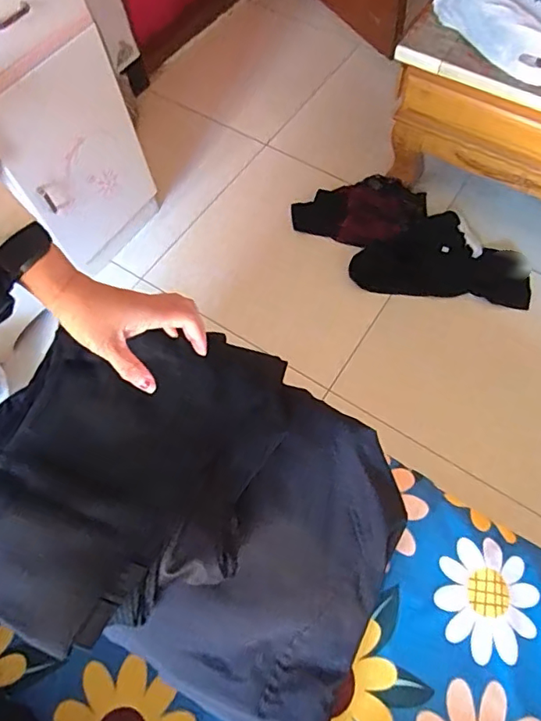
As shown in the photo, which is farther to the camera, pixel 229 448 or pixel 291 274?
pixel 291 274

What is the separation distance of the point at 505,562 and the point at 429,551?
0.10m

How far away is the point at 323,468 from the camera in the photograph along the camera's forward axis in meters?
0.57

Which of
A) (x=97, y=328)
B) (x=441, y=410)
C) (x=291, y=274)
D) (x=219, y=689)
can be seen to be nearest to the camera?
(x=97, y=328)

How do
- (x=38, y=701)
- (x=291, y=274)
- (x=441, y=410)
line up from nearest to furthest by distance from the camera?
(x=38, y=701) < (x=441, y=410) < (x=291, y=274)

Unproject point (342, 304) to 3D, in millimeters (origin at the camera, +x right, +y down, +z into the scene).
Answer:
(206, -165, 1456)

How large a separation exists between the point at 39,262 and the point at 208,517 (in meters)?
0.28

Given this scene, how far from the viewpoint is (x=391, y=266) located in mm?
1422

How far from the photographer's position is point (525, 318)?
1347 mm

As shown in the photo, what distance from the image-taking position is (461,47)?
3.670 ft

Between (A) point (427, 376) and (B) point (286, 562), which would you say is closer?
(B) point (286, 562)

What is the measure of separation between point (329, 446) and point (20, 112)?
3.148ft

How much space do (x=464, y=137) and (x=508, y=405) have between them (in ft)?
2.22

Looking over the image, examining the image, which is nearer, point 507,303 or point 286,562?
point 286,562

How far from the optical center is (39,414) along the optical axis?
1.798ft

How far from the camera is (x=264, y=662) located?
1.834 ft

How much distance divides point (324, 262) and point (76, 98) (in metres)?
0.75

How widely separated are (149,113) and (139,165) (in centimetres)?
60.2

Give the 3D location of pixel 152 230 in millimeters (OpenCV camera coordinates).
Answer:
(-354, -406, 1602)

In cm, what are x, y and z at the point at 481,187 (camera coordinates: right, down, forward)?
(61.3, -50.5, 144.8)

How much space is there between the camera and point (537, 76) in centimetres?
106.8

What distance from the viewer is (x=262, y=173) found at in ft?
5.34

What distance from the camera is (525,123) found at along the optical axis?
3.645 ft
